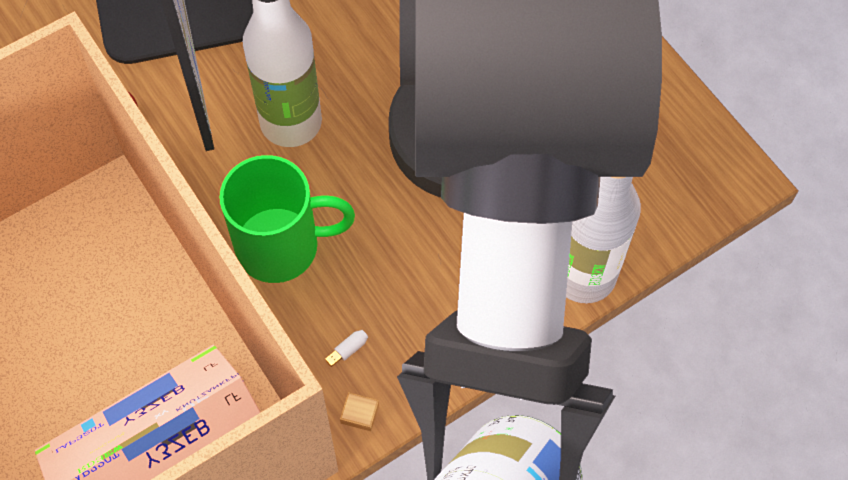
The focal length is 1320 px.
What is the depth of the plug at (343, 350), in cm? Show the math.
Actual size ≈ 4.2 cm
Opposite edges: (328, 363), (365, 333)
Apparent size = √((365 - 328)² + (363 - 333)²) = 48 px
Depth = focal length · actual size / apparent size = 1320 · 4.2 / 48 = 115.5 cm
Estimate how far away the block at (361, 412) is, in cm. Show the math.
Actual size ≈ 2.8 cm
Opposite edges: (344, 407), (375, 416)
Apparent size = √((375 - 344)² + (416 - 407)²) = 32 px
Depth = focal length · actual size / apparent size = 1320 · 2.8 / 32 = 115.5 cm
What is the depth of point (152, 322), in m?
1.181
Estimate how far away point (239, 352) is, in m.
1.169
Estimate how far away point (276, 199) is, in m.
1.210
